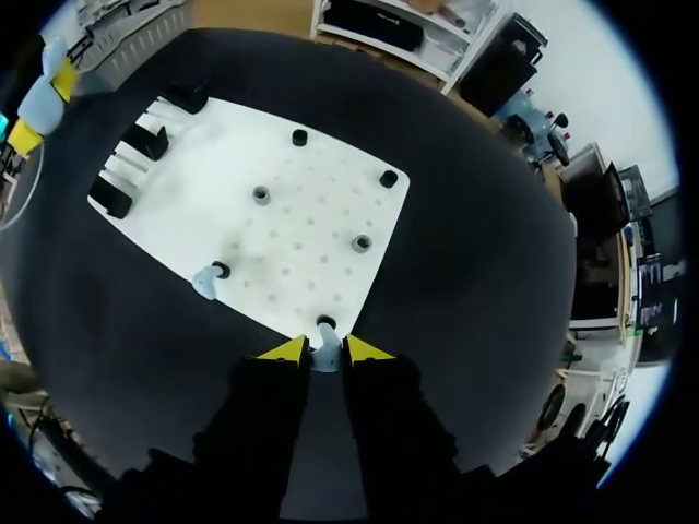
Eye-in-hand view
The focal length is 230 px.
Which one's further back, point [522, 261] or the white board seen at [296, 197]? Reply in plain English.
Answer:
Point [522, 261] is the more distant one.
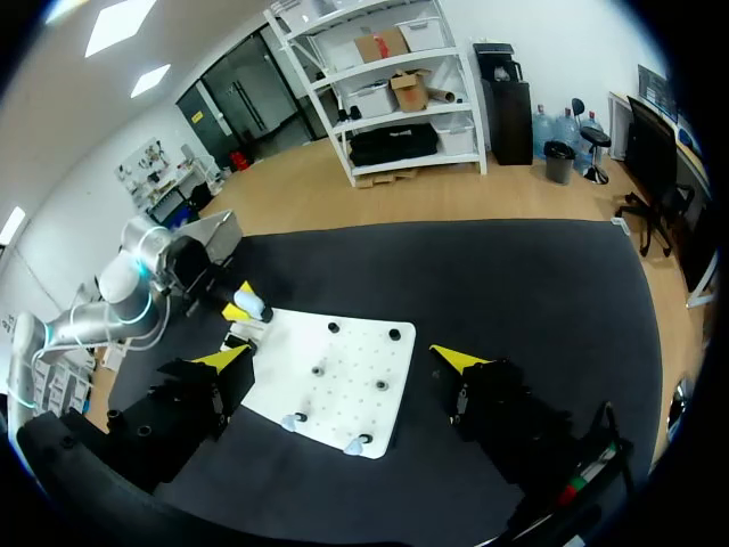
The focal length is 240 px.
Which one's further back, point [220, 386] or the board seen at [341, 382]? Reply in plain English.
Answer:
The board seen at [341, 382] is the more distant one.
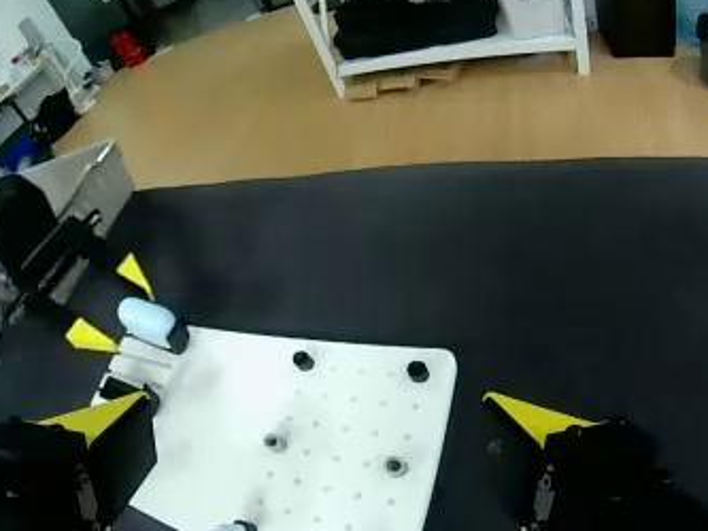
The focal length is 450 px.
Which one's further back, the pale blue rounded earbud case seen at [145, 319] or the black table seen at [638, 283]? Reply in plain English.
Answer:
The pale blue rounded earbud case is the more distant one.
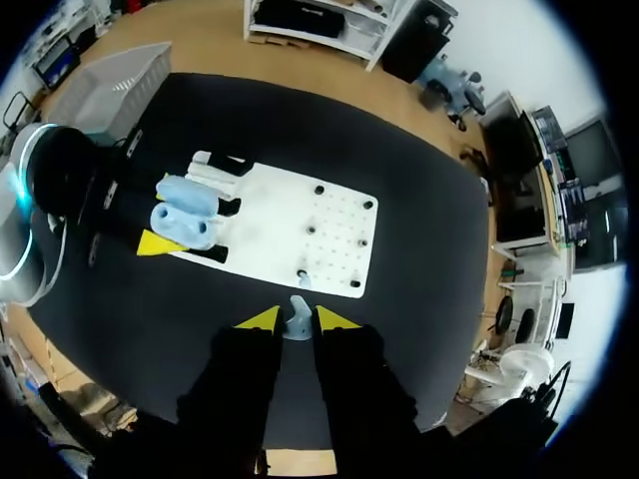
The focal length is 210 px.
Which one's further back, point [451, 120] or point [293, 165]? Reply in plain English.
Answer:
Point [451, 120] is the more distant one.
